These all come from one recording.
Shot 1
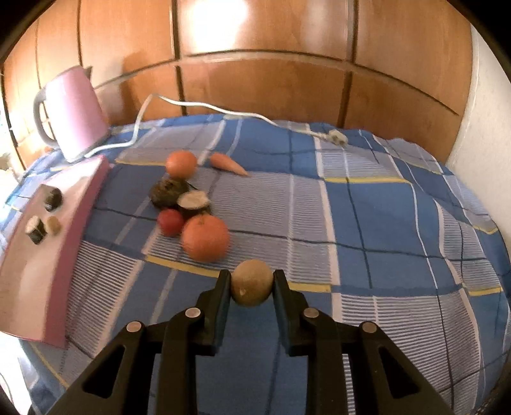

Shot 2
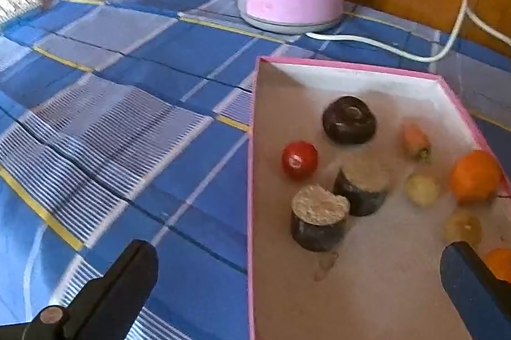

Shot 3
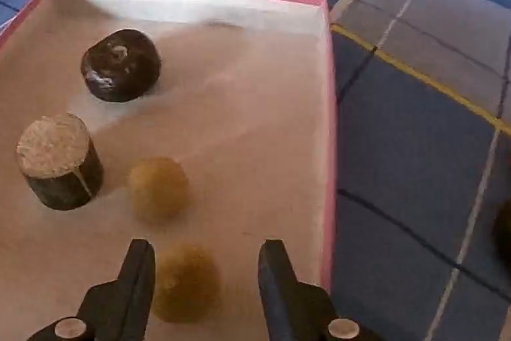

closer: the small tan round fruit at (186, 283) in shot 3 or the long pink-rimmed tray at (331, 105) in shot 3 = The small tan round fruit.
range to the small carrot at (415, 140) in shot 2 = 25.8 centimetres.
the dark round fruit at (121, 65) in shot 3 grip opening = 4.2 centimetres.
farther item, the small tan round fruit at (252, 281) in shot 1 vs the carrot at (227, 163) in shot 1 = The carrot.
